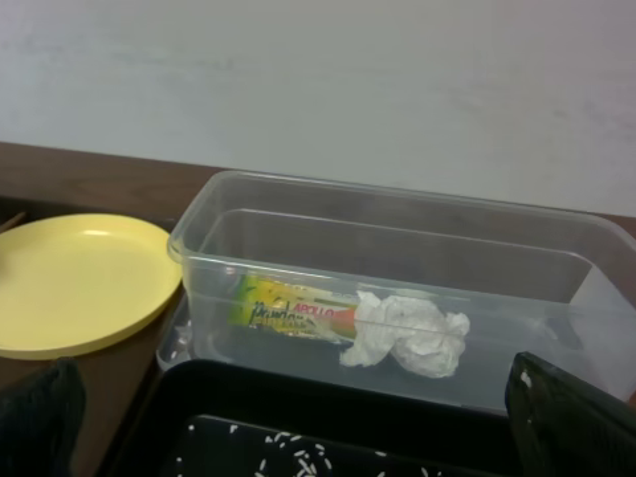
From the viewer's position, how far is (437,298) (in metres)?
0.25

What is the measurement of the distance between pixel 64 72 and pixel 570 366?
0.65 m

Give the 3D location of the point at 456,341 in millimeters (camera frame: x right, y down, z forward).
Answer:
(83, 62, 268)

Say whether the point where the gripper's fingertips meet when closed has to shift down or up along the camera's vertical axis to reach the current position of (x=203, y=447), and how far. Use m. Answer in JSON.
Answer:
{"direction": "down", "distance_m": 0.090}

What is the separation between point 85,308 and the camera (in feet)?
1.08

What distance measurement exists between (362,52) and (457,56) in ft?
0.38

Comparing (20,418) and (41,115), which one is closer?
(20,418)

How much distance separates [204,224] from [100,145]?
410 millimetres

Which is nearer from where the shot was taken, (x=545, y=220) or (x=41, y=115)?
(x=545, y=220)

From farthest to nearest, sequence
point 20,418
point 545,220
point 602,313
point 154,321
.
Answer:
point 545,220, point 154,321, point 602,313, point 20,418

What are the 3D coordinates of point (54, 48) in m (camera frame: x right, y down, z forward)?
(-0.352, -0.255, 0.545)

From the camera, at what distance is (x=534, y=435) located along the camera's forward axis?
85 mm

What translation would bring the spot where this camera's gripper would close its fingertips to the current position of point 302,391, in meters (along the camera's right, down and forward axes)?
(-0.002, 0.057, 0.161)

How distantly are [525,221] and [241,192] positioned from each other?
227mm

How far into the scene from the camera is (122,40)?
0.54 meters

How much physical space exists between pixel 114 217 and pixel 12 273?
0.10 metres

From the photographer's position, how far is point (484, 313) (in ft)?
0.83

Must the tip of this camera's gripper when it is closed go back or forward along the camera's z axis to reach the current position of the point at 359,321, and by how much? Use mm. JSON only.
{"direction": "forward", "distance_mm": 171}

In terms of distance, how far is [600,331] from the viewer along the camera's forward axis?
9.97 inches

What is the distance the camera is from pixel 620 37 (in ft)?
1.71

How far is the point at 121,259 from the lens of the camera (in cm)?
38.8

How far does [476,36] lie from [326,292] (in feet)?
1.40

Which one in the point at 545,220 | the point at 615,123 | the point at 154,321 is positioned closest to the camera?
the point at 154,321

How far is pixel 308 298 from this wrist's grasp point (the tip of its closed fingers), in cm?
16.5

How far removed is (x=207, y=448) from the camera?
25.1cm

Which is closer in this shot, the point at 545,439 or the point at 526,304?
the point at 545,439

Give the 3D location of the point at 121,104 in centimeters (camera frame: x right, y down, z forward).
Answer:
(-27.5, -18.8, 57.8)
